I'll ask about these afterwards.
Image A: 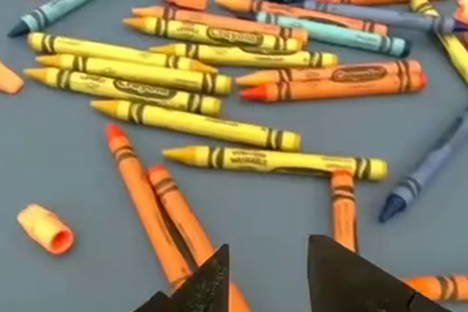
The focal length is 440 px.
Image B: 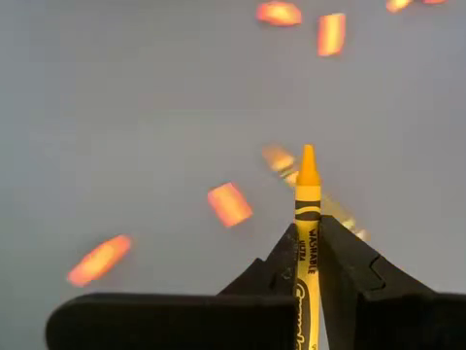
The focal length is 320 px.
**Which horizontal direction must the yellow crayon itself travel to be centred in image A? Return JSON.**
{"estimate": "right"}

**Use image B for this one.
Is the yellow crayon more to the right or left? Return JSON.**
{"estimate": "right"}

